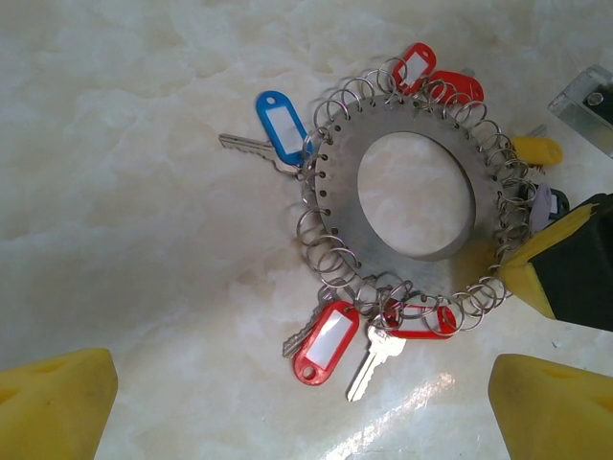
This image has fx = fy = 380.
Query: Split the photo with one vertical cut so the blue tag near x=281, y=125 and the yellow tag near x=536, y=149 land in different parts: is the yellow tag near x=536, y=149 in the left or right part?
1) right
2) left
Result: 1
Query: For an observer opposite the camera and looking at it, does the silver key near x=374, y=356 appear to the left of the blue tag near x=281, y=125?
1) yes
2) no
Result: 1
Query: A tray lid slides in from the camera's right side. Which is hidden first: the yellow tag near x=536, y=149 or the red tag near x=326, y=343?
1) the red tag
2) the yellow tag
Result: 2
